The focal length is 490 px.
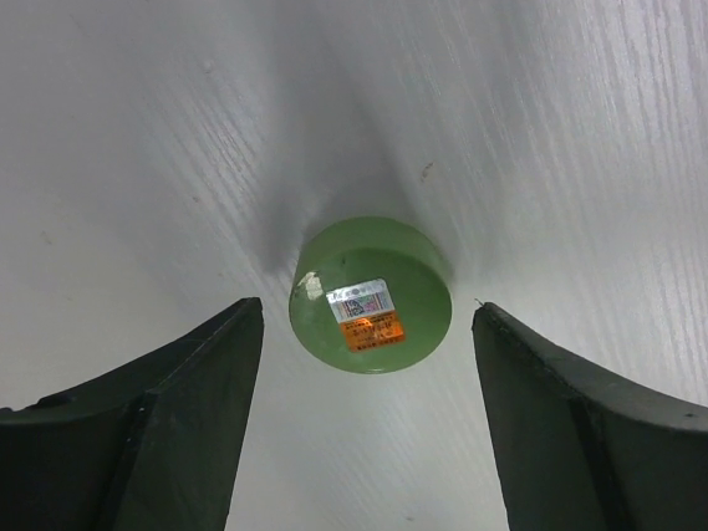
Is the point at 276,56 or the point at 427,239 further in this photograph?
the point at 427,239

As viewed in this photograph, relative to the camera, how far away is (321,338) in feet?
0.496

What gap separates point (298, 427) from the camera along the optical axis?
20.3 cm

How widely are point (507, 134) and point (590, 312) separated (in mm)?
73

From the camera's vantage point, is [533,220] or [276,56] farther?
[533,220]

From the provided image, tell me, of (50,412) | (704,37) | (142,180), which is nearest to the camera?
(50,412)

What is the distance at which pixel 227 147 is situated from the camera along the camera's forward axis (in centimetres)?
13.7

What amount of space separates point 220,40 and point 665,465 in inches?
4.93

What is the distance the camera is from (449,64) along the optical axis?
0.123 meters

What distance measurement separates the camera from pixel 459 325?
169 mm

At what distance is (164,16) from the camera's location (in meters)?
0.119

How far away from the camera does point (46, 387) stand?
0.195 metres

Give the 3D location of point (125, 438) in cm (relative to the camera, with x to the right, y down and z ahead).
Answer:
(-3.3, 2.5, 7.0)

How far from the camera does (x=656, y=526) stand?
0.061m

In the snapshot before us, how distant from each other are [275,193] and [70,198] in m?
0.064

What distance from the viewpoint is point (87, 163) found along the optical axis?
0.465 ft

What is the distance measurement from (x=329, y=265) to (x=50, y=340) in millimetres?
117

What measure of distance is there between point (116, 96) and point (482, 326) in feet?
0.394

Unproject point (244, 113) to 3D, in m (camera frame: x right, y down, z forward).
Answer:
(-0.030, -0.041, 0.132)

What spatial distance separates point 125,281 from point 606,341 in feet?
0.552

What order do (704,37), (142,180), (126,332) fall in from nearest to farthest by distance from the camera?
(704,37) → (142,180) → (126,332)

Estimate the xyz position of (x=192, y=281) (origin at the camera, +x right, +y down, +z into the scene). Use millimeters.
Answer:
(-54, 5, 164)

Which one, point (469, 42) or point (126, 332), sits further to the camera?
point (126, 332)
